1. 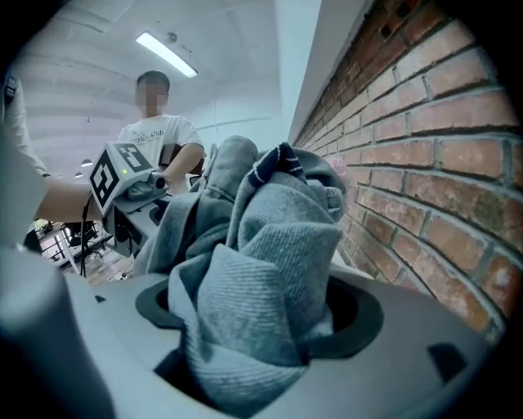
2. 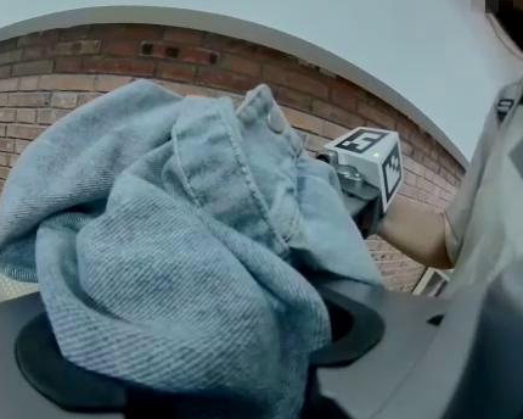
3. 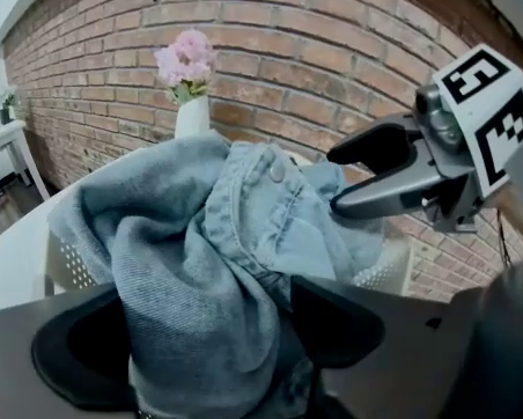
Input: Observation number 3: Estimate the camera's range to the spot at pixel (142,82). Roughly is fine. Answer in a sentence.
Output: From where the picture was taken, the spot at pixel (142,82) is about 36 centimetres away.
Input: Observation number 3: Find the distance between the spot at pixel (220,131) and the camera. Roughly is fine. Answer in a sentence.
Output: The range from the camera to the spot at pixel (220,131) is 43 centimetres.
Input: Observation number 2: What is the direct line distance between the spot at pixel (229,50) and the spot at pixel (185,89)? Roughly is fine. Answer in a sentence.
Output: The estimated distance from the spot at pixel (185,89) to the spot at pixel (229,50) is 17 centimetres.
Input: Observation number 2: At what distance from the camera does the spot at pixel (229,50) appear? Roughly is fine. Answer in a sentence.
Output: Along the camera's viewing axis, the spot at pixel (229,50) is 41 centimetres out.
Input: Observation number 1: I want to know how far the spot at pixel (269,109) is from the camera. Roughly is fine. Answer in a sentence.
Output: From the lens, the spot at pixel (269,109) is about 209 centimetres away.
